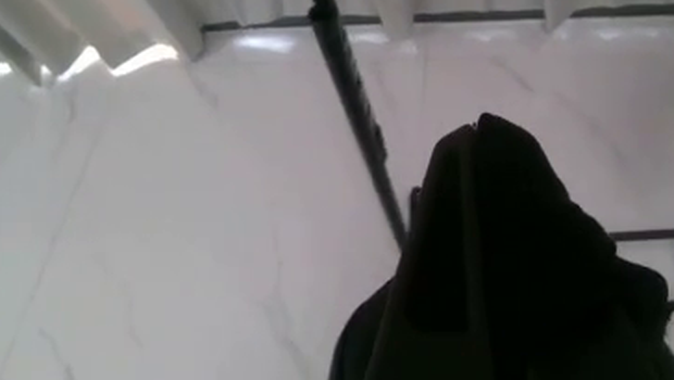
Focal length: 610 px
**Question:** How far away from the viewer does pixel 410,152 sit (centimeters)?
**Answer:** approximately 134.5cm

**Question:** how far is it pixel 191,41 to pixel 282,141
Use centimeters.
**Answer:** approximately 41.3cm

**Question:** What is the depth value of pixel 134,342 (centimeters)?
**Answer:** approximately 129.0cm

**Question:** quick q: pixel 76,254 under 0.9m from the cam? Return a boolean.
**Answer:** false

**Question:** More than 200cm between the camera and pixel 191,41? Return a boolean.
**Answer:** false

